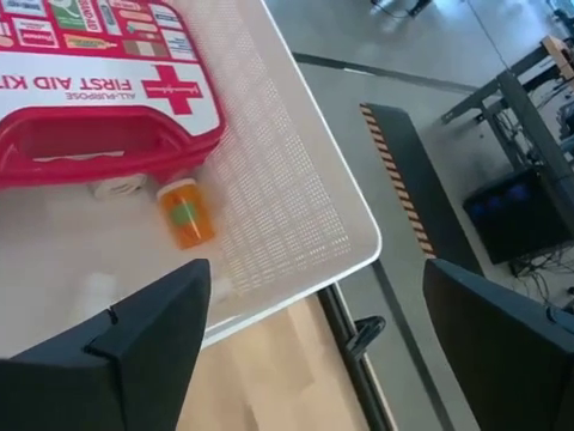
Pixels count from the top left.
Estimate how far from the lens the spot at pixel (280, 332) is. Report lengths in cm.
About 46.1cm
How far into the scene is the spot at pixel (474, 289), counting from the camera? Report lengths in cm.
About 8.4cm
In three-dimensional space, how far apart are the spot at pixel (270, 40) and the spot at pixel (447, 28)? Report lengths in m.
About 4.119m
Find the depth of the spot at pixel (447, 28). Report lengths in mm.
About 3748mm
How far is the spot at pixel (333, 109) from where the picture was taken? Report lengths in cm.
About 219.7cm
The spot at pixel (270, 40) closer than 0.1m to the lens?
No
